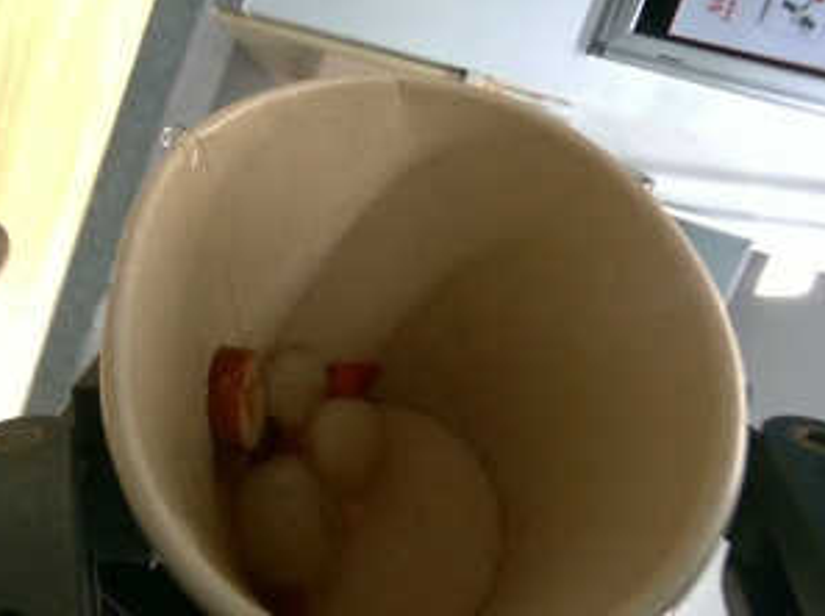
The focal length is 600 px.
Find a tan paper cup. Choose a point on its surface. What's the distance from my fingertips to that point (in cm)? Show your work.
Where the fingertips would meet: pixel (376, 329), depth ~ 11.2 cm
Tan paper cup: pixel (381, 220), depth ~ 12.2 cm
Ahead = object depth - fingertip depth = 12.2 - 11.2 = 1.0 cm
Right of the fingertips ~ 0.2 cm
Down from the fingertips ~ -2.1 cm
Distance = sqrt(ahead**2 + right**2 + down**2) = sqrt(1.0**2 + 0.2**2 + (-2.1)**2) = 2.3 cm
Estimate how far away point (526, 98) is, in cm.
141.1
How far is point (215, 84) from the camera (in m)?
1.694
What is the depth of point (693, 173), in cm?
154.7
